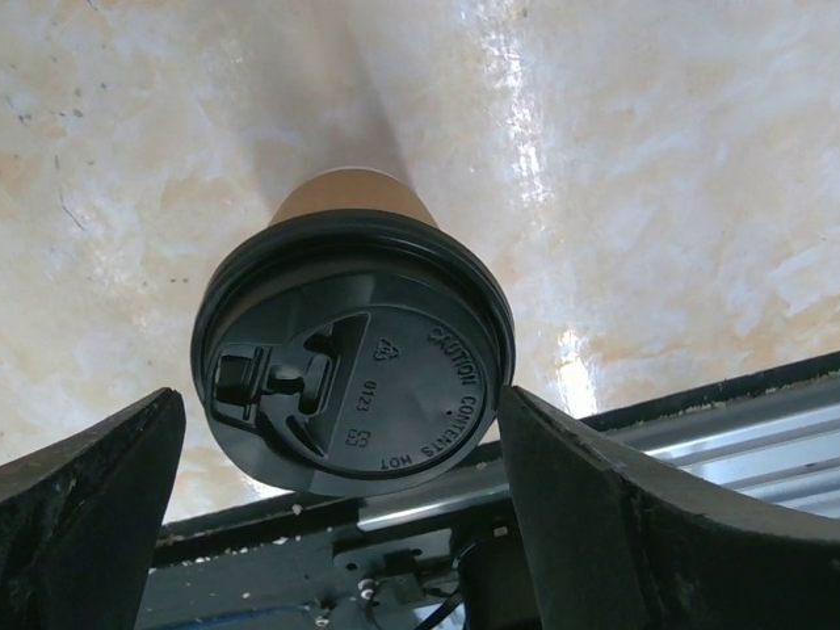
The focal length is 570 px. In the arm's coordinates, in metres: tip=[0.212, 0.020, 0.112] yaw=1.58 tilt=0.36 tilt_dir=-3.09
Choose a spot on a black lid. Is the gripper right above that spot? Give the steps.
Black lid: at (353, 353)
Going straight down, the gripper lands at: (341, 392)
Offset right in the picture ≈ 0.003 m
Offset up in the picture ≈ 0.012 m
Picture right, in the arm's axes = (cos(yaw), sin(yaw)) = (cos(1.58), sin(1.58)) = (-0.009, 1.000)
Picture up, in the arm's axes = (-sin(yaw), cos(yaw)) = (-1.000, -0.009)
Move = offset right * picture right + offset up * picture up = 0.003 * (-0.009, 1.000) + 0.012 * (-1.000, -0.009) = (-0.012, 0.003) m
New position = tip + move = (0.212, 0.020) + (-0.012, 0.003) = (0.200, 0.023) m
Distance to move = sqrt((-0.012)^2 + 0.003^2) = 0.012 m
Lined up (within 0.02 m)? 0.012 < 0.02, so yes
